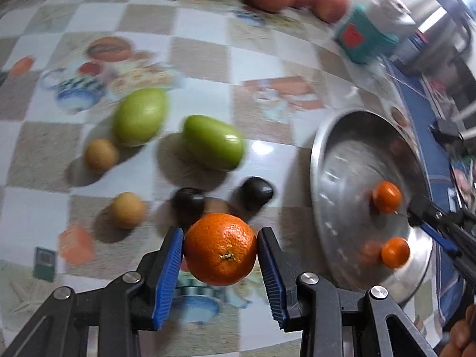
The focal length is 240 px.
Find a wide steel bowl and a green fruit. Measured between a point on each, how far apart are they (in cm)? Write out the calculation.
Wide steel bowl: pixel (359, 151), depth: about 25.7 cm
Green fruit: pixel (212, 140), depth: about 17.2 cm
Offset across the image: about 17.8 cm
Depth offset = 25.7 - 17.2 = 8.5 cm
Distance = sqrt(offset across the image^2 + depth offset^2) = sqrt(17.8^2 + 8.5^2) = 19.7 cm
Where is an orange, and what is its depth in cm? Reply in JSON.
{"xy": [218, 244], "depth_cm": 10.9}
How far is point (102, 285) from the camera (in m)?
0.143
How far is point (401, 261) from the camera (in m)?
0.188
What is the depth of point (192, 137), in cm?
17.4
